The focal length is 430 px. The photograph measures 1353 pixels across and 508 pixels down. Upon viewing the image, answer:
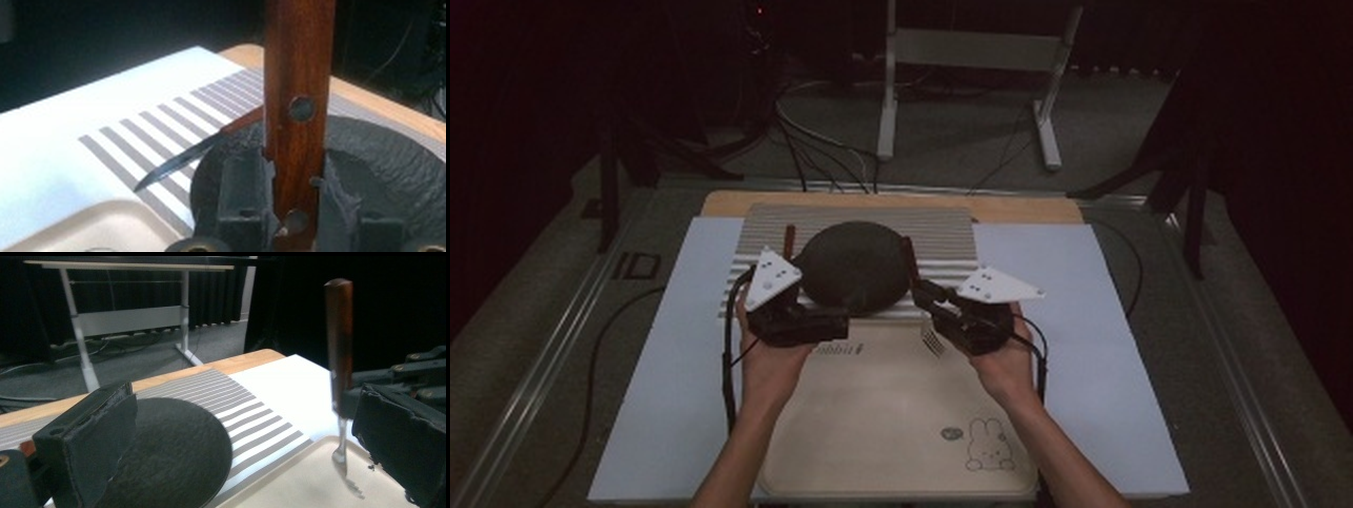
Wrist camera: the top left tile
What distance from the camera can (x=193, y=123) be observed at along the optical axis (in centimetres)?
44.8

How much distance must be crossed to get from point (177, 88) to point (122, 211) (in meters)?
0.216

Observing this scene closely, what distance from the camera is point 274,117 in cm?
8.4

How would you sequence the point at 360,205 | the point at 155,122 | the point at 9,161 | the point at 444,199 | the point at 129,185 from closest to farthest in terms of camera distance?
the point at 360,205 → the point at 444,199 → the point at 129,185 → the point at 9,161 → the point at 155,122

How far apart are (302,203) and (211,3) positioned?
129.8cm

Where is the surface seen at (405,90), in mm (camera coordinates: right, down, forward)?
(690, -134, 1603)

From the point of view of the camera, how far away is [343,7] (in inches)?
57.08

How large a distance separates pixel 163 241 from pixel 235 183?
24.4 cm

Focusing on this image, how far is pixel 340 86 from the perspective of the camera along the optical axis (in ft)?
1.801

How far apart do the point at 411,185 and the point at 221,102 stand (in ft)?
0.745

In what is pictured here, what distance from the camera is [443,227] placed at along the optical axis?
289 millimetres

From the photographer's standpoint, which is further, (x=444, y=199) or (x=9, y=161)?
(x=9, y=161)

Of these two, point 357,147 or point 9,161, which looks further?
point 9,161

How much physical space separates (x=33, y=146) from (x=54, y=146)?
0.069 feet

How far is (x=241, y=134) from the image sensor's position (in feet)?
1.288

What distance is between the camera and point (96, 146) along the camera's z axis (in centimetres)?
42.3

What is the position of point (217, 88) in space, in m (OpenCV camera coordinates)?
(-0.006, -0.043, 0.515)

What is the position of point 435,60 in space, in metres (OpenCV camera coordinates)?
(0.842, -0.258, 1.682)

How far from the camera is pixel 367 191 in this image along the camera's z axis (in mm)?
74

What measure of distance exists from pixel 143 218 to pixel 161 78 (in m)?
0.250

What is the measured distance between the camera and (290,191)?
0.290 ft

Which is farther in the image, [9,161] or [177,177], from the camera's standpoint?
[9,161]

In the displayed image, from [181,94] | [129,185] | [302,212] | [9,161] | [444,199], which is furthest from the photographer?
[181,94]
